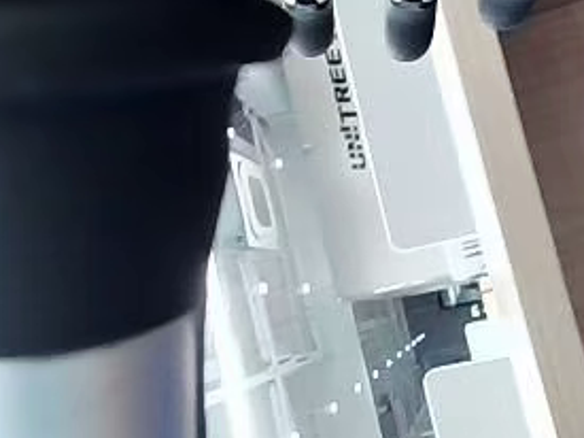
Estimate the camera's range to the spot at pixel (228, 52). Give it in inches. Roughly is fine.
2 in

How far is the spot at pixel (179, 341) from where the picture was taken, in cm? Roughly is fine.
6 cm

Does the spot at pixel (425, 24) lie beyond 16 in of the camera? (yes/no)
no

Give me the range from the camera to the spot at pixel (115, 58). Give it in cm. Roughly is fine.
5 cm

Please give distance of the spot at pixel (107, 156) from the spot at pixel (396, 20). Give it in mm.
145 mm

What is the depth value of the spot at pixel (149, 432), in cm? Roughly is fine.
6 cm

